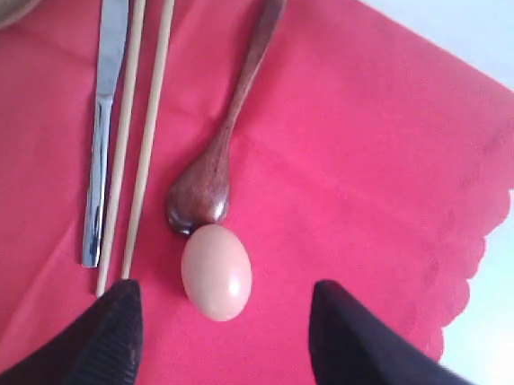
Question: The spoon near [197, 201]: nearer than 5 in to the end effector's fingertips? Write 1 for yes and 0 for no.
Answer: 0

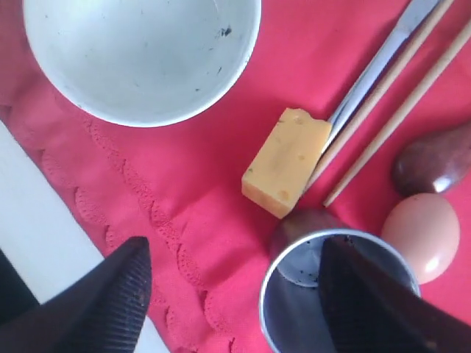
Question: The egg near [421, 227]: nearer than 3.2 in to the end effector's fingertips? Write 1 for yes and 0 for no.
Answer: 0

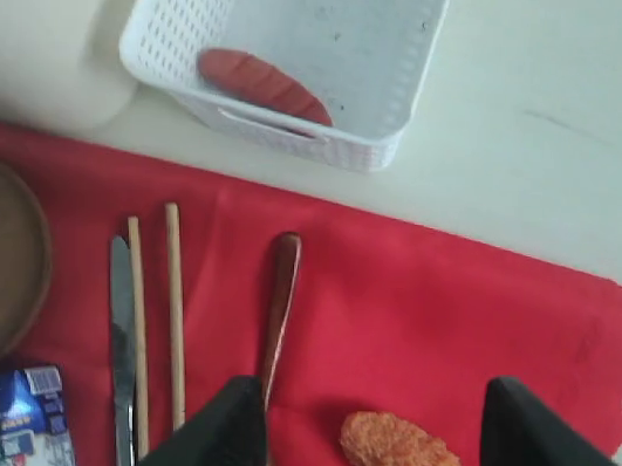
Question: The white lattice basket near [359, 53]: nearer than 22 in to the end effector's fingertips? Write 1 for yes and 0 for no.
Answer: 1

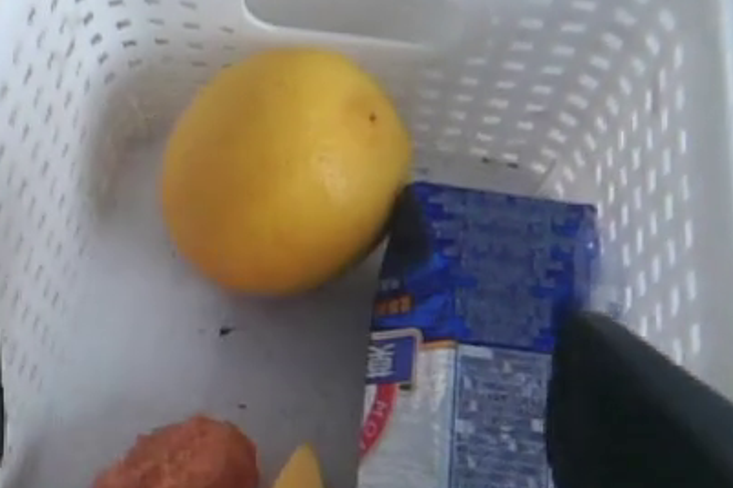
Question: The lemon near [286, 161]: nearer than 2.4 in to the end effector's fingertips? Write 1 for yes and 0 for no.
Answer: 0

